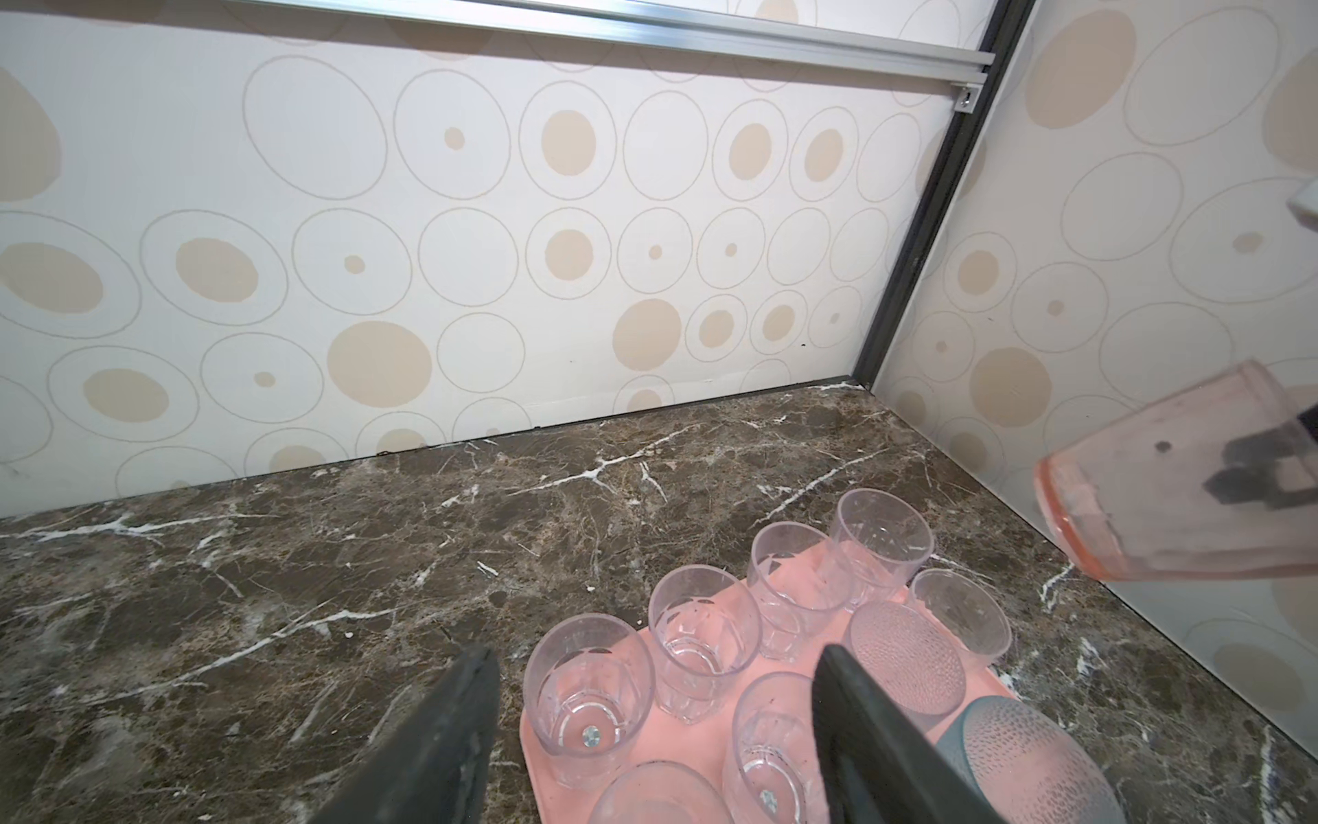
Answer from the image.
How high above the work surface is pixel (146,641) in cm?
0.0cm

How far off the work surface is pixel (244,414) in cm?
5.7cm

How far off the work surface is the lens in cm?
39.8cm

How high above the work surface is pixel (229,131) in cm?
31.6cm

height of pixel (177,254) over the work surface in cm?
22.1cm

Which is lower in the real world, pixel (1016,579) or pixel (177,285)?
Pixel (1016,579)

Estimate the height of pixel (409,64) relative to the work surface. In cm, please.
37.1cm

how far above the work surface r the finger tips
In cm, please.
30.1cm

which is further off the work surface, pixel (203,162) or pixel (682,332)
Pixel (203,162)

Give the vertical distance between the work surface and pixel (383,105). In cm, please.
34.1cm

